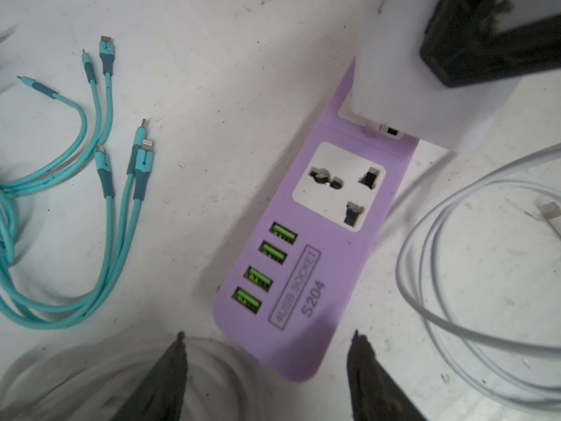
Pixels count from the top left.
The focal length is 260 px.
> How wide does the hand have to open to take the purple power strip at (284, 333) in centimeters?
4.8 cm
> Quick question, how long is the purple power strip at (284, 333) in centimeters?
11.0 cm
